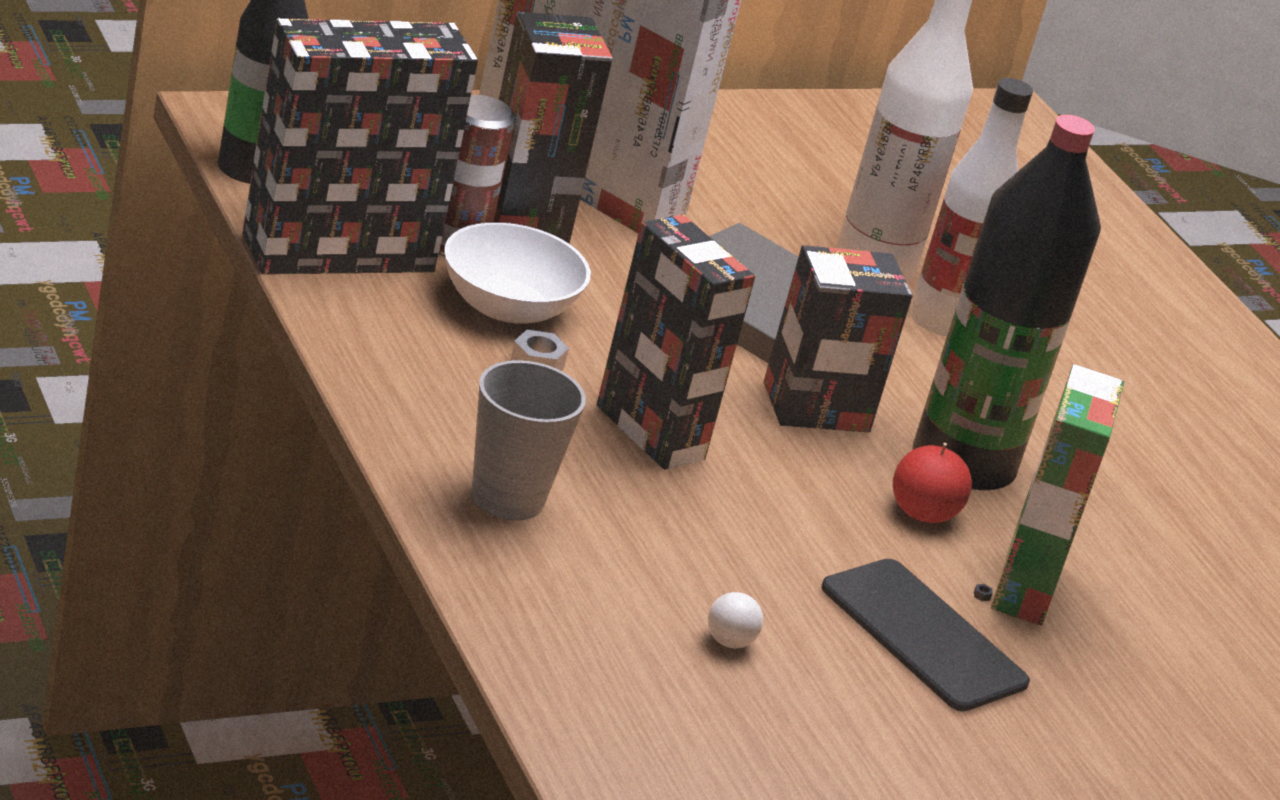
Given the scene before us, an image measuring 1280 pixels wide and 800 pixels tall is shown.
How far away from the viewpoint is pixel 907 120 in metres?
2.516

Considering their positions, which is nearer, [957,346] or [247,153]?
[957,346]

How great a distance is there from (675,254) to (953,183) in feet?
1.215

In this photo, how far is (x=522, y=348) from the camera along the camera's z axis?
2.340 meters

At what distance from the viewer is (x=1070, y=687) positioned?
2150 mm

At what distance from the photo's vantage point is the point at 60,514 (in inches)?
132.36

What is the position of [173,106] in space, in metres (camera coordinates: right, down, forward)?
(-0.412, -0.259, 2.592)

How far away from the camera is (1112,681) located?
7.111 ft

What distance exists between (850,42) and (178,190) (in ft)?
2.268

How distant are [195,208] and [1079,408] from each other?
96.7 cm

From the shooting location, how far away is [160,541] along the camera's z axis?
2.952 m

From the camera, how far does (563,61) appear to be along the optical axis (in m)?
2.398

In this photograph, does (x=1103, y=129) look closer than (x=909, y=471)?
No

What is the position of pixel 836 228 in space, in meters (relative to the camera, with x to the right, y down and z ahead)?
(0.179, -0.156, 2.667)

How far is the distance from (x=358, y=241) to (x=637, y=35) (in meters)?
0.310

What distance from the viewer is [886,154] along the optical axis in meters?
2.540
